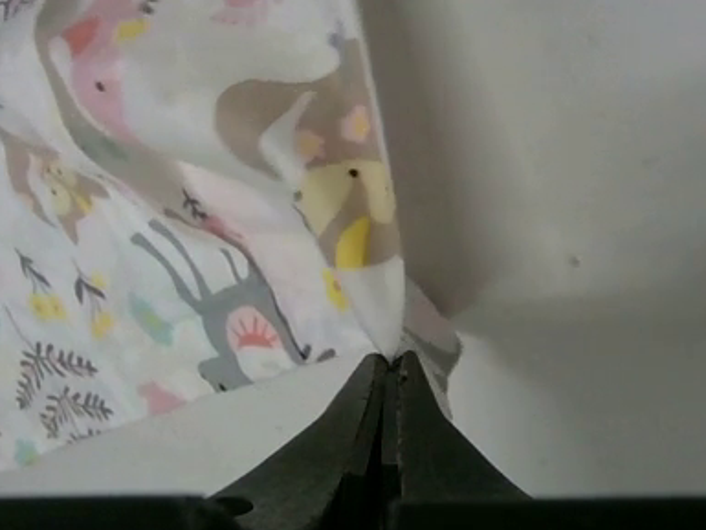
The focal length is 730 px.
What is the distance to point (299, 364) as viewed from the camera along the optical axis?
24.4cm

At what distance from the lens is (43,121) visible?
0.26 metres

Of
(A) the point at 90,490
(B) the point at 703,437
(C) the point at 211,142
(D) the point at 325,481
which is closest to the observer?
(D) the point at 325,481

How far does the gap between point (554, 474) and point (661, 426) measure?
0.04 metres

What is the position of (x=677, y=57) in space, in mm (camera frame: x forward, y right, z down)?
(140, 65, -42)

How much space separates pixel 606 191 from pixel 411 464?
9.7 centimetres

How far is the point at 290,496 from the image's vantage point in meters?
0.08

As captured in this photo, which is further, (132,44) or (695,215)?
(132,44)

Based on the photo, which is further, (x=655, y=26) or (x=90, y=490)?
(x=90, y=490)

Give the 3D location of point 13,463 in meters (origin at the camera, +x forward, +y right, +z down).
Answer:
(0.448, -0.202, 0.118)

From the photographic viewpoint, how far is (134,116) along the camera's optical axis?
218mm

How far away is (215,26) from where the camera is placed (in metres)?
0.19

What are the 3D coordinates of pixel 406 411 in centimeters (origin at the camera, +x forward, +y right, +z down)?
(10.8, 0.8, 2.2)

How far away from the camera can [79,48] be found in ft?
0.77

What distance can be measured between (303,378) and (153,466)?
5.58 inches

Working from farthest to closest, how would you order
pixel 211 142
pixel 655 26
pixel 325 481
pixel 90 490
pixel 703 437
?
pixel 90 490
pixel 211 142
pixel 703 437
pixel 655 26
pixel 325 481

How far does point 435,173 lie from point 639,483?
97mm

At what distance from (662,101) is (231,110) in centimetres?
10.7

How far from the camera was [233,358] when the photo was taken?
26.7 cm

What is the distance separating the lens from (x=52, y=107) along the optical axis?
25.4 cm

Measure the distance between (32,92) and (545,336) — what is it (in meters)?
0.19

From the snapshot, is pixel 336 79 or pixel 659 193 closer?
pixel 659 193

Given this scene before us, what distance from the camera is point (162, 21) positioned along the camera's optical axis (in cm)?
20.6
